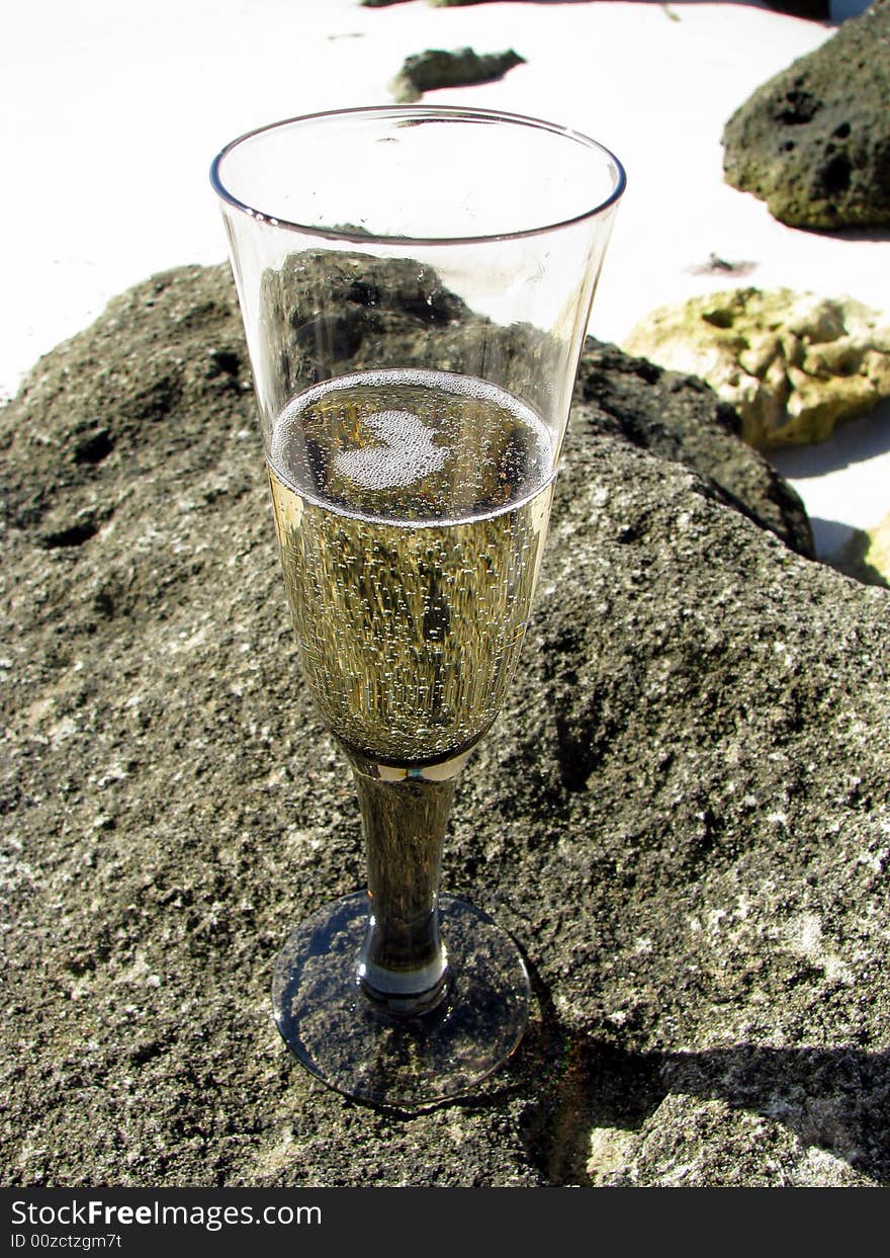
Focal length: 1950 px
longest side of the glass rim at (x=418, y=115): 7.7 centimeters.
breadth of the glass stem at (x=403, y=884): 1.5 centimeters.
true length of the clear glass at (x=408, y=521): 18.7 centimeters.
